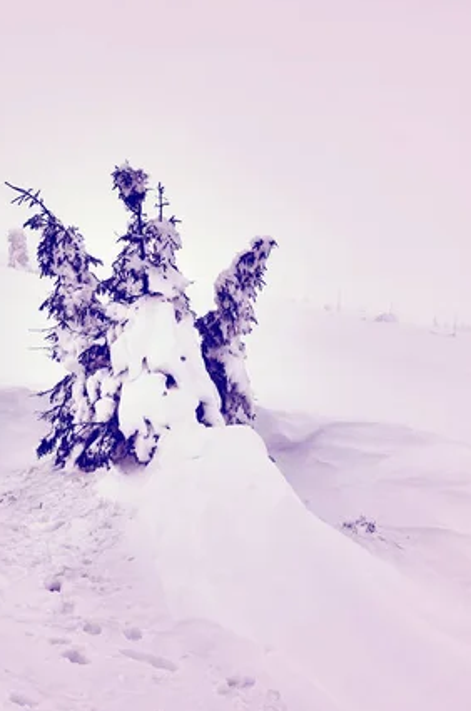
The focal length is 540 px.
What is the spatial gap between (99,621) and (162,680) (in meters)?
1.22

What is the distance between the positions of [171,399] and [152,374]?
61 centimetres

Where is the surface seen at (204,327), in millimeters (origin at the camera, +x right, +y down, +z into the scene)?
(-717, -635, 12525)

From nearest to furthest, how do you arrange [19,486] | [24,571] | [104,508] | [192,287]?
[24,571] → [104,508] → [19,486] → [192,287]

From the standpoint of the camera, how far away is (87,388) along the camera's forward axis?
11.0 meters

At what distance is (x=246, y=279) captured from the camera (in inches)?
476

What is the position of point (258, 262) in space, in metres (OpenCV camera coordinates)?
(0.49, -2.03, 11.97)

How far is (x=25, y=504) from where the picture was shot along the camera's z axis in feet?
30.8

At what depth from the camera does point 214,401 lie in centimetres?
1054

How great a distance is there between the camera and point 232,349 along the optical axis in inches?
492

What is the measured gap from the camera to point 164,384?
9.93 metres

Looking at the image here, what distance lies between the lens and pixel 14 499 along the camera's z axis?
31.6 ft

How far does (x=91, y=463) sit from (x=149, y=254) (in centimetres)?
437

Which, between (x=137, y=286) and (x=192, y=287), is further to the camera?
(x=192, y=287)

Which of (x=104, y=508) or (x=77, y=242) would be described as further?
(x=77, y=242)

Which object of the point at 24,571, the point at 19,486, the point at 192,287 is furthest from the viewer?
the point at 192,287

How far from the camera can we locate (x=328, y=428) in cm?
1400

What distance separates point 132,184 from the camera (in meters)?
11.0

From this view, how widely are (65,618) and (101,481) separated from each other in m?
3.85

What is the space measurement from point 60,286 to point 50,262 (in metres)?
0.52

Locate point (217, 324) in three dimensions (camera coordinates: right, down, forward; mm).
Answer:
(-405, -704, 12390)

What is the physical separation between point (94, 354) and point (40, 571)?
5305mm

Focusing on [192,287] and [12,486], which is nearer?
[12,486]
